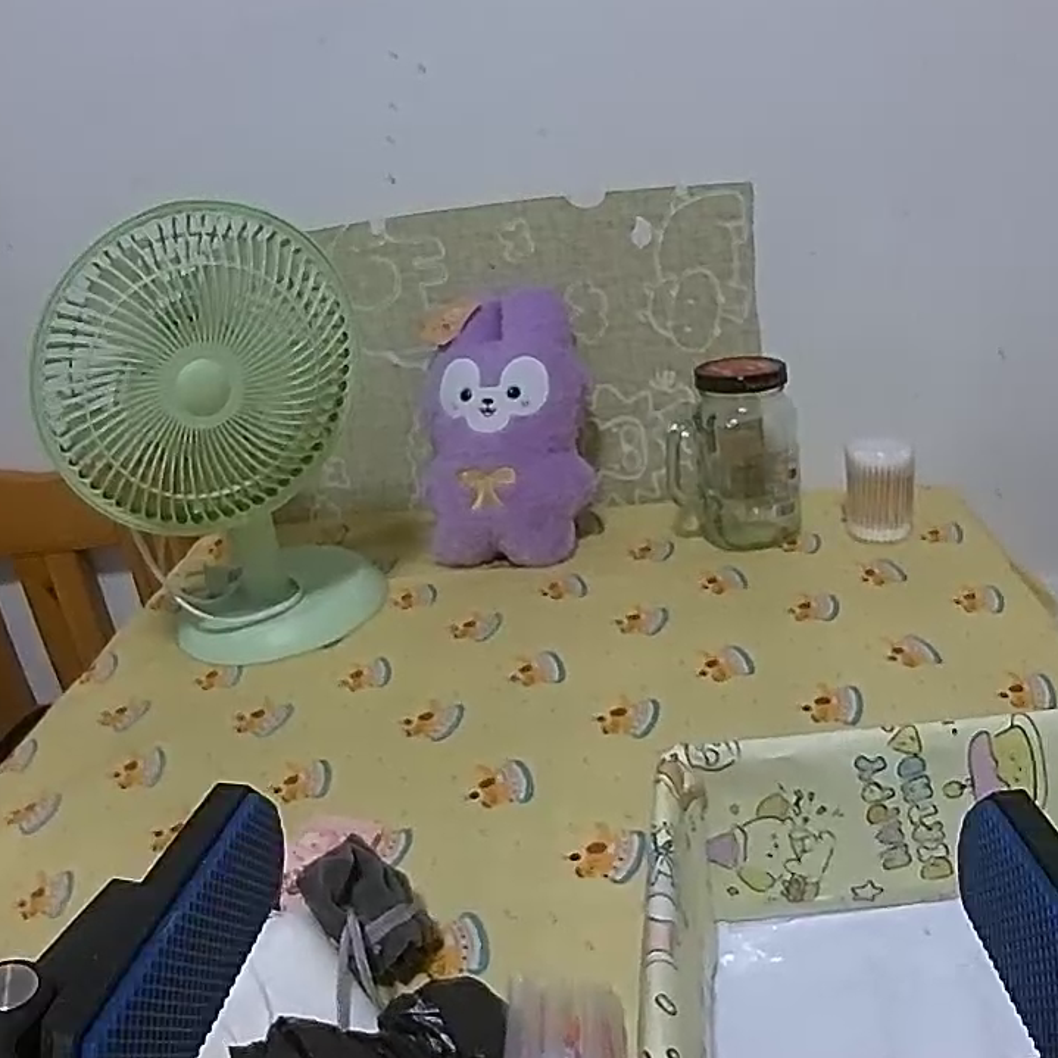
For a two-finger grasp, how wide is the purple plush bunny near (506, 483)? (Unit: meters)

The physical width of the purple plush bunny near (506, 483) comes out to 0.124 meters.

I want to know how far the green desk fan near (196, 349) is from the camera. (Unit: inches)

Relative to the camera, the green desk fan near (196, 349) sits at a depth of 19.6 inches.

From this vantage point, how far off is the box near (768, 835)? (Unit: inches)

The depth of the box near (768, 835) is 12.9 inches.

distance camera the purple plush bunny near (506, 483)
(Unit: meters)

The estimated depth of the purple plush bunny near (506, 483) from the camera is 0.705 meters.

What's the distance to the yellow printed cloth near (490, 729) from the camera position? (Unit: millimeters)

The camera is separated from the yellow printed cloth near (490, 729) by 524 millimeters.

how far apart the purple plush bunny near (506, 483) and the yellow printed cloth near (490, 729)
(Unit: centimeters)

The estimated distance from the yellow printed cloth near (490, 729) to the purple plush bunny near (506, 483) is 24.0 centimeters.

